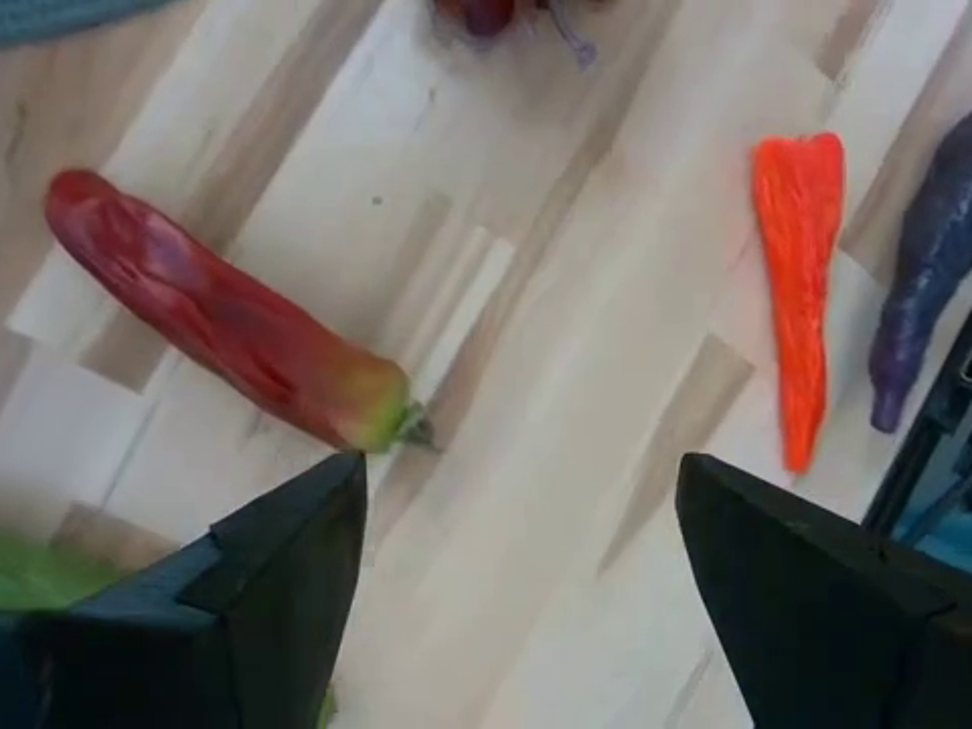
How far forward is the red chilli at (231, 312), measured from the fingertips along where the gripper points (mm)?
Around 91 mm forward.
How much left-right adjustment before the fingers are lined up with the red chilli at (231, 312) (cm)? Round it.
Around 8 cm left.
